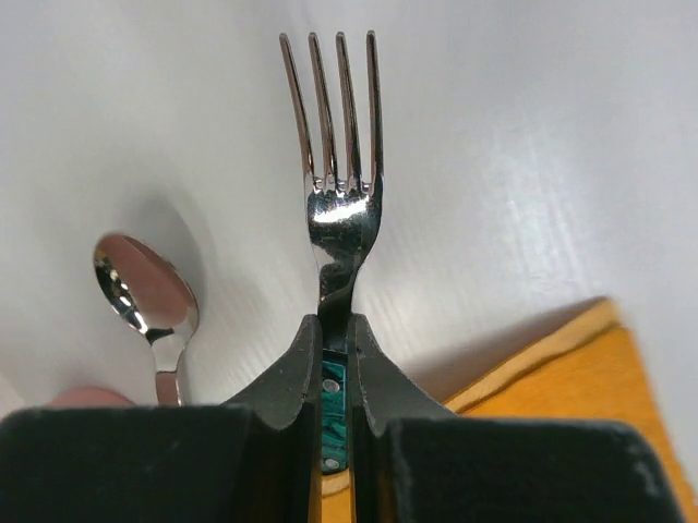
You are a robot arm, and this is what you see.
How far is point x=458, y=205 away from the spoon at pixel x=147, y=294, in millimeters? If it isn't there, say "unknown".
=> Estimated: 129 millimetres.
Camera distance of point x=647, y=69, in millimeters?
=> Maybe 146 millimetres.
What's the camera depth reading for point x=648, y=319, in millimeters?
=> The camera is 176 millimetres from point x=648, y=319.
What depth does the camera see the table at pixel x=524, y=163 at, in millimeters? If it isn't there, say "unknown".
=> I'd say 160 millimetres.
